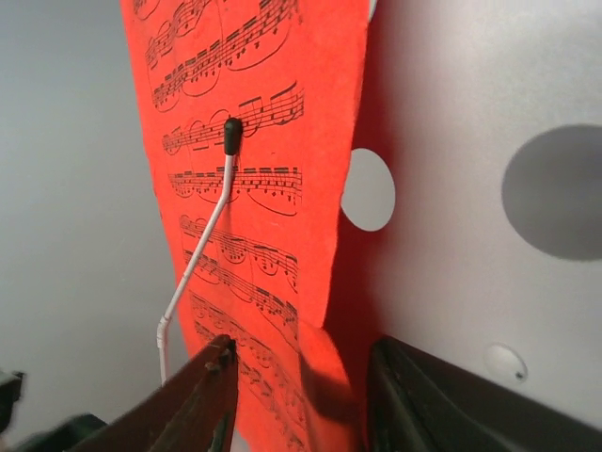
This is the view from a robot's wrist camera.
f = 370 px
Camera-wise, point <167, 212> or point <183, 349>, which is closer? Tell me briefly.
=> Pretty sure it's point <167, 212>.
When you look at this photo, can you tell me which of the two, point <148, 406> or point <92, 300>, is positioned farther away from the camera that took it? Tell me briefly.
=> Point <92, 300> is more distant.
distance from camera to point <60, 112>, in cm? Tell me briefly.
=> It's 58.3 cm away.
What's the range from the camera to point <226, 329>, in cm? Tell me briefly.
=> It's 17.3 cm away.
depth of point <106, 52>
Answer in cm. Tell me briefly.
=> I'd say 61.9 cm.
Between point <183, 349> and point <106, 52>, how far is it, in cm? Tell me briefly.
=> Just about 56.6 cm.
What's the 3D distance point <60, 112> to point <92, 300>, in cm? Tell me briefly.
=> Best guess: 31.4 cm.
